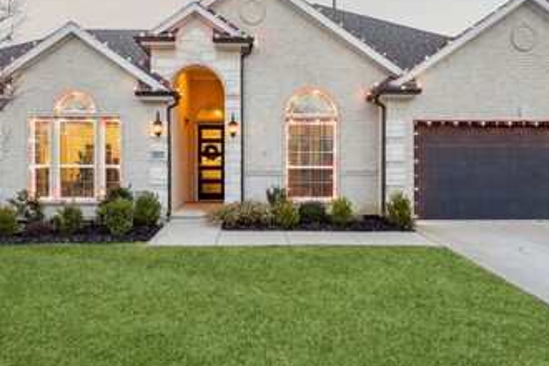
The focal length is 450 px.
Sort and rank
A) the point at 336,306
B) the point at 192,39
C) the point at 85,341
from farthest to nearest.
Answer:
the point at 192,39 → the point at 336,306 → the point at 85,341

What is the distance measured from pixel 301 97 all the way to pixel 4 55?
10.5 meters

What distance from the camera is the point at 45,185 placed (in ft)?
40.7

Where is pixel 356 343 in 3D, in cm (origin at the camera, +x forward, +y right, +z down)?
(570, 90, 180)

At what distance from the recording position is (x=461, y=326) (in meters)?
6.39

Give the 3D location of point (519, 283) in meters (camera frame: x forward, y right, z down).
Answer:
(8.42, 3.98, 1.57)

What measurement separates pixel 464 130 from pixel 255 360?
432 inches

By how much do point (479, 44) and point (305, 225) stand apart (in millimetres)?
7285

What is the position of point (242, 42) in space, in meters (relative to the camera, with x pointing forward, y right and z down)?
(12.57, -0.96, -4.09)

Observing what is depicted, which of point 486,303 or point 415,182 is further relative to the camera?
point 415,182

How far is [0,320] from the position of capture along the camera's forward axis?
5.93 metres

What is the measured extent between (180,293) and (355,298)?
2.64 m

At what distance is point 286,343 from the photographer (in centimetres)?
561

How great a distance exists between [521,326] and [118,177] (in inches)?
391

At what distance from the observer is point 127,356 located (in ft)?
16.7

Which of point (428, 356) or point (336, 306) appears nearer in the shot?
point (428, 356)

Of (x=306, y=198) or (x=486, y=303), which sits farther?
(x=306, y=198)

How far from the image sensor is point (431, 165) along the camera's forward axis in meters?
13.8

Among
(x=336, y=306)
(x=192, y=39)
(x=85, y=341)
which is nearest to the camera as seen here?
(x=85, y=341)

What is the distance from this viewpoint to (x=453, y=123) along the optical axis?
13.7 m

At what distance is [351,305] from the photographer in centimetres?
697

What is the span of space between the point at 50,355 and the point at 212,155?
12335 millimetres

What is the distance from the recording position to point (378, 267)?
29.4 feet
